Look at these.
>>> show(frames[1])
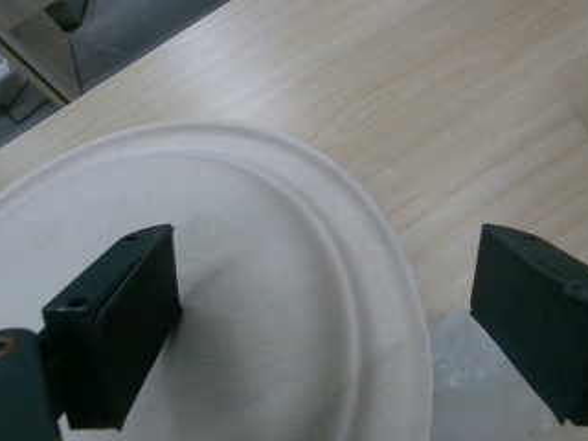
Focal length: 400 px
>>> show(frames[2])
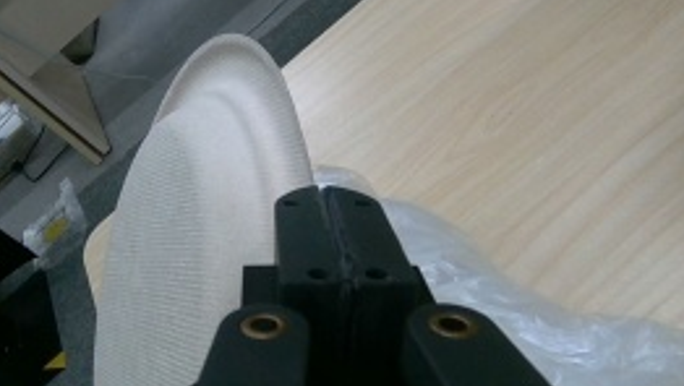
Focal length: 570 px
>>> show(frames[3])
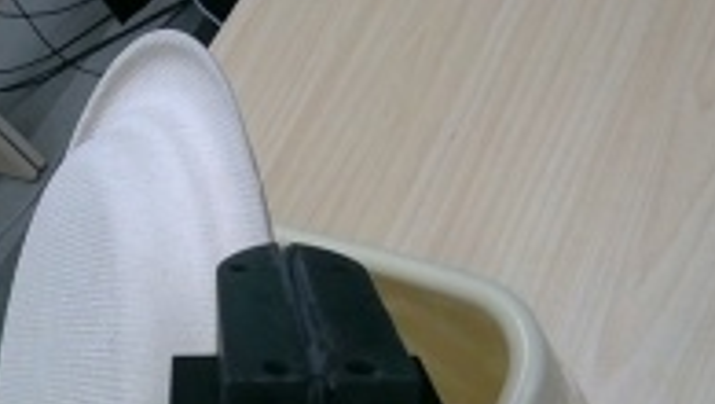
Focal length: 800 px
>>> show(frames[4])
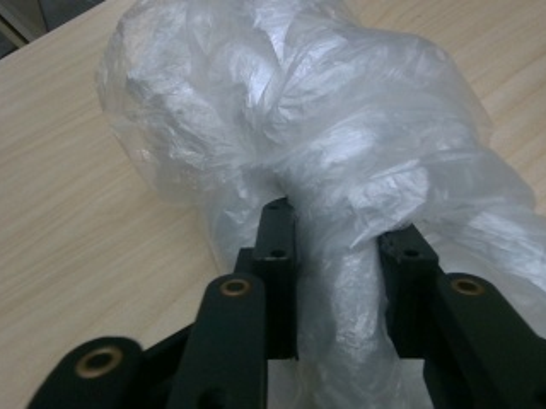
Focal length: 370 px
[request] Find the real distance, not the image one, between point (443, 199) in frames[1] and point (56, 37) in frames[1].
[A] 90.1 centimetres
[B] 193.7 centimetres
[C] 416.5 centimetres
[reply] B
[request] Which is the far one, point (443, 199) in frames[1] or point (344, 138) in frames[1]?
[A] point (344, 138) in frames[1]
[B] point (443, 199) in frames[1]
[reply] A
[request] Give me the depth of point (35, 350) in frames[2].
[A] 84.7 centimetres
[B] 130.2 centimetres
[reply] B
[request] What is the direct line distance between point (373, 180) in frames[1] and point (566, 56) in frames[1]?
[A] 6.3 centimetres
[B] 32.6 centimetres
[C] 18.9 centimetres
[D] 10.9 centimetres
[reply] D
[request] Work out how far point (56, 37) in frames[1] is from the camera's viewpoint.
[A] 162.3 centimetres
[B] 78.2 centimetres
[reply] A
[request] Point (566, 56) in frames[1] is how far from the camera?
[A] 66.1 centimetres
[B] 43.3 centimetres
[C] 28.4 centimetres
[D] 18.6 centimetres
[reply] D
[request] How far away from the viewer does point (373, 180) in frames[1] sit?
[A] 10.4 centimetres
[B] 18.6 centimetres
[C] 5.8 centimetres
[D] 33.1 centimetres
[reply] B
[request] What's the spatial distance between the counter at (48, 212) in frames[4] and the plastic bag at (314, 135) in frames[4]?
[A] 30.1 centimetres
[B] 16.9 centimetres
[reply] B
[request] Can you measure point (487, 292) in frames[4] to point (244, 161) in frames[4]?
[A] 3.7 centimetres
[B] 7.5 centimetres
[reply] B
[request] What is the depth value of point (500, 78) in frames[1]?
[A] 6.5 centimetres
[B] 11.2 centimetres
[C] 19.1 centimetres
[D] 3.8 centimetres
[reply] C
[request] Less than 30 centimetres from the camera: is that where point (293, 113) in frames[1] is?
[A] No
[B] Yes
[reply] B
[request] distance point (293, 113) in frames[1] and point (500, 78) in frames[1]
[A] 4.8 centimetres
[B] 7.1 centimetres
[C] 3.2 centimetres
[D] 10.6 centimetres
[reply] D
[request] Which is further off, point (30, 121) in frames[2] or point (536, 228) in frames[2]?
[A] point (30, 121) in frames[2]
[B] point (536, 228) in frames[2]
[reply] A
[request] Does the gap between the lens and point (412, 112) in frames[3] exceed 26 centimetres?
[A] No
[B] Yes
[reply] B
